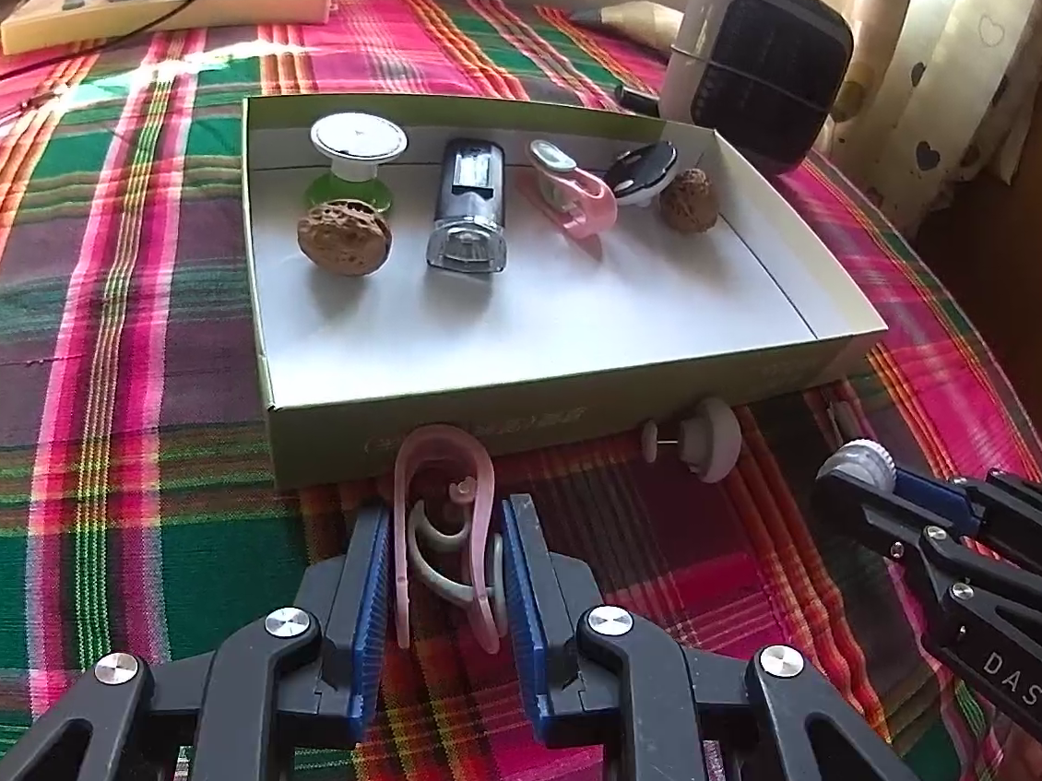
As seen in the frame, should the black lamp be carried up or down to reach the pink clip?
=> down
vertically in the picture, does the pink clipper go down or up to reach the pink clip?
=> down
If the robot picked up the pink clipper, which horizontal direction would it need to carry it to reach the green-based disc?
=> left
quick one: in the image, would the pink clip go down or up to get to the green-based disc?
=> up
Is the width of the black lamp greater than 1 cm? Answer yes or no.
=> yes
